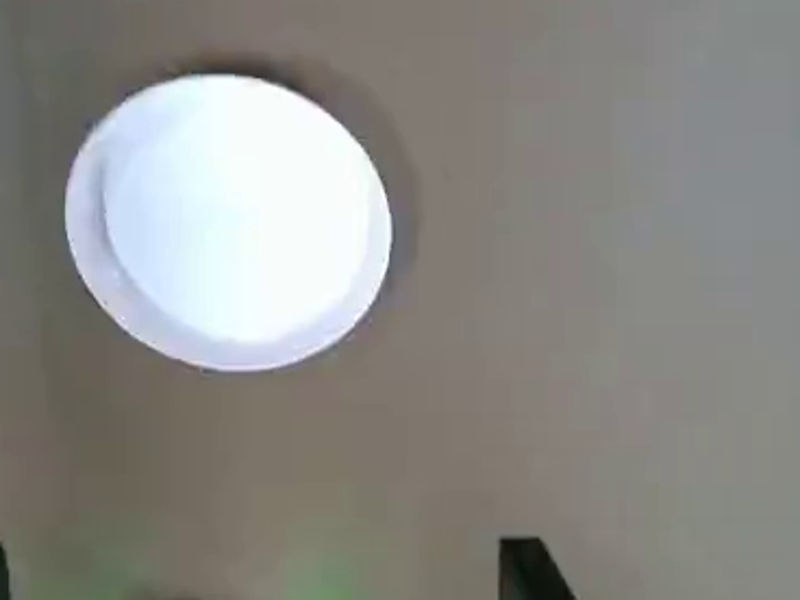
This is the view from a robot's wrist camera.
Estimate the sideways and vertical offset of the plate seen at 229,222 from the gripper's line of sight. Use m.
Answer:
0.038 to the left; 0.032 up
Teleop check — nudging the hand 0.6 m forward, would it still be short of the plate seen at 229,222? Write 1 for yes and 0 for no.
Answer:
0
